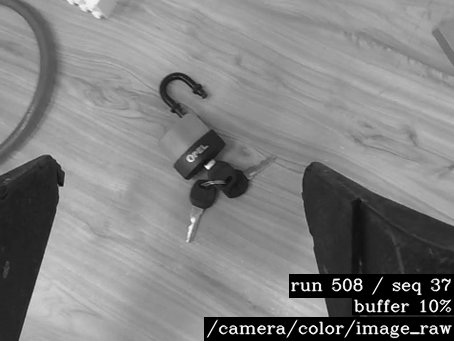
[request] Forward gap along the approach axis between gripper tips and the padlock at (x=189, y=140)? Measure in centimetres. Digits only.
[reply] 12.5
